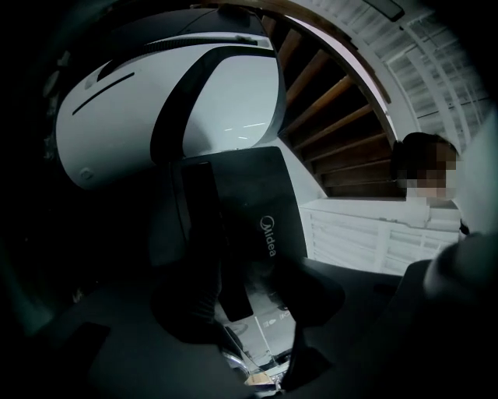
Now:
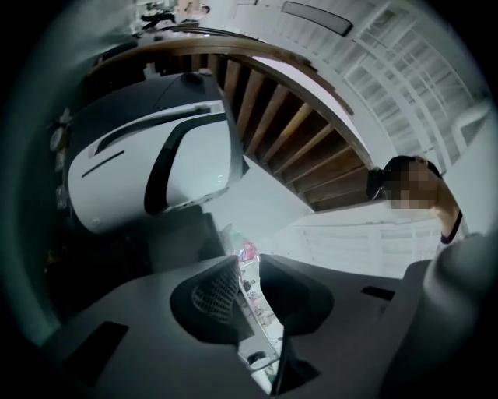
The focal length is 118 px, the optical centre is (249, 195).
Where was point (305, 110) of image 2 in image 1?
[344, 83]
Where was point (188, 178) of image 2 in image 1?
[218, 117]
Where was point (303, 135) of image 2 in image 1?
[336, 110]
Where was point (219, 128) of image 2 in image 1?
[266, 63]
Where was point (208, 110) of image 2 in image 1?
[254, 42]
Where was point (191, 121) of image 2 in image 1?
[231, 48]
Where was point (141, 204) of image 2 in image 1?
[146, 149]
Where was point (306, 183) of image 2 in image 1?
[326, 164]
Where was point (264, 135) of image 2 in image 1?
[291, 104]
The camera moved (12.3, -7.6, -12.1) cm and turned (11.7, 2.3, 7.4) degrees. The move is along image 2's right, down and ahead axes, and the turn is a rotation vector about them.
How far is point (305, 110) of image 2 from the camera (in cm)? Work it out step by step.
In image 1: (344, 83)
Lens distortion: too large to triangulate
Depth by eye ≈ 93.5 cm
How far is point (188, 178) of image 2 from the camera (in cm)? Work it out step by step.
In image 1: (218, 117)
Lens distortion: too large to triangulate
Depth by eye ≈ 45.6 cm
